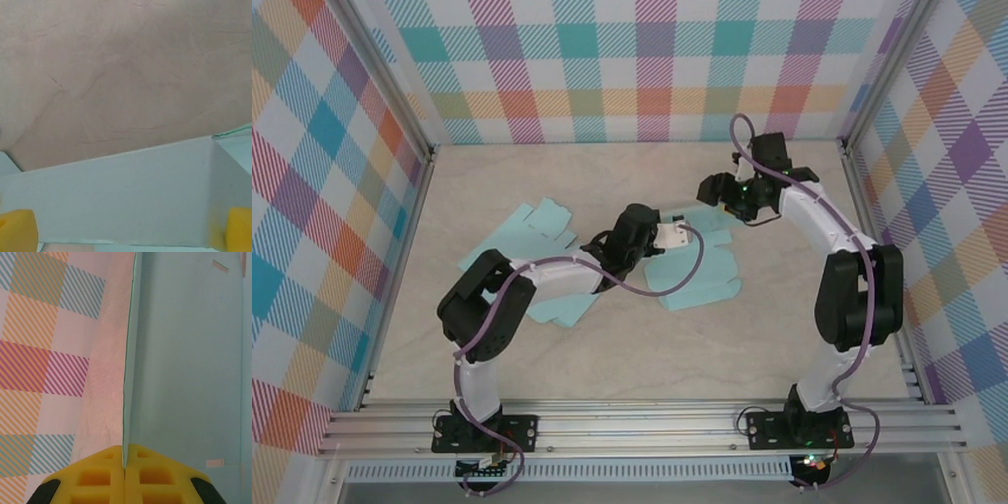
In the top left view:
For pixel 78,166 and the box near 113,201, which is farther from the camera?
pixel 78,166

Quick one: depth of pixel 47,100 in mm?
329

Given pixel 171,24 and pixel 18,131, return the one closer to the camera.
pixel 171,24

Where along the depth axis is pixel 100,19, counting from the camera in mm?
278

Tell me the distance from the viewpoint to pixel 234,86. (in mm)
213

